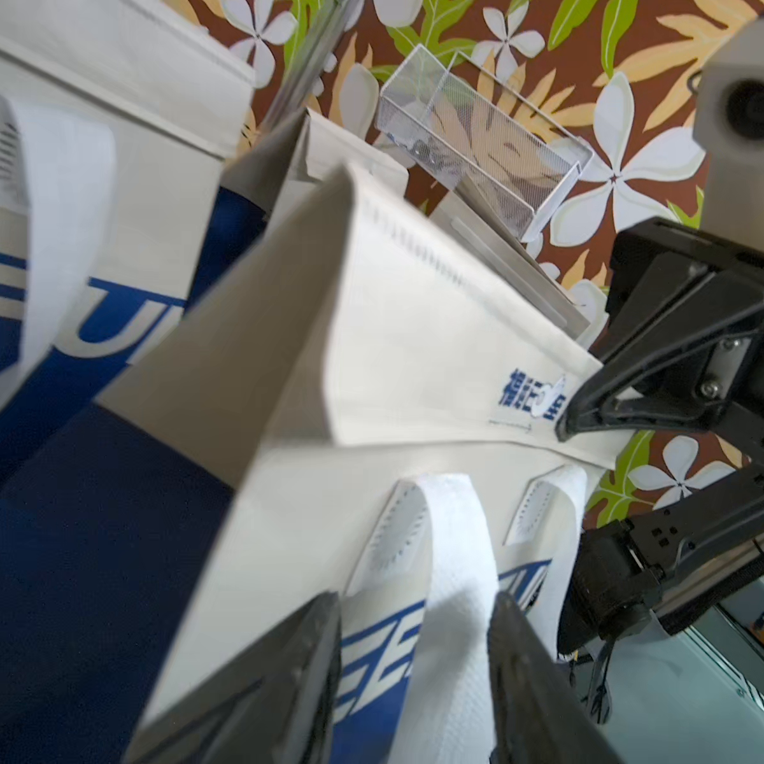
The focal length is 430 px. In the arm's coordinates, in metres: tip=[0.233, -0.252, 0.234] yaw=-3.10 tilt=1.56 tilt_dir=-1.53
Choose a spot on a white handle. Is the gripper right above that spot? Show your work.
White handle: at (458, 594)
Going straight down, the gripper lands at: (420, 617)
Offset right in the picture ≈ 0.005 m
Offset up in the picture ≈ 0.002 m
Picture right, in the arm's axes = (cos(yaw), sin(yaw)) = (cos(-3.10), sin(-3.10)) = (-0.999, -0.042)
Picture up, in the arm's axes = (-sin(yaw), cos(yaw)) = (0.042, -0.999)
Move = offset right * picture right + offset up * picture up = 0.005 * (-0.999, -0.042) + 0.002 * (0.042, -0.999) = (-0.005, -0.002) m
Target = tip + move = (0.233, -0.252) + (-0.005, -0.002) = (0.228, -0.254) m
Distance to move = sqrt((-0.005)^2 + (-0.002)^2) = 0.005 m
Lined up (within 0.02 m)? 0.005 < 0.02, so yes
